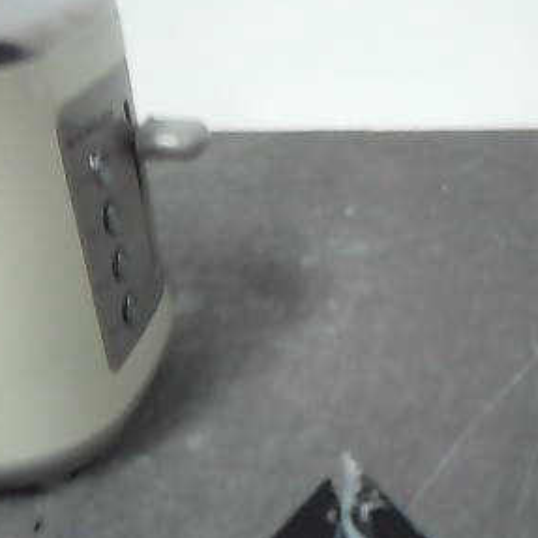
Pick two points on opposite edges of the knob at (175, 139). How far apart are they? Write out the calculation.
Physical size ≈ 3.0 cm
Endpoints: (137, 137), (208, 141)
Apparent size = √((208 − 137)² + (141 − 137)²) = 71 px
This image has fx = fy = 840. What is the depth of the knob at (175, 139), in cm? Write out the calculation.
Distance from the camera = focal length × physical size / apparent size = 840 × 3.0 / 71 = 35.5 cm
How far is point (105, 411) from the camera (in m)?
0.347
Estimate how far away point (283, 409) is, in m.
0.397
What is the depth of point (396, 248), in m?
0.546
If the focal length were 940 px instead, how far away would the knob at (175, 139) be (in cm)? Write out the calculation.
Distance from the camera = focal length × physical size / apparent size = 940 × 3.0 / 71 = 39.7 cm
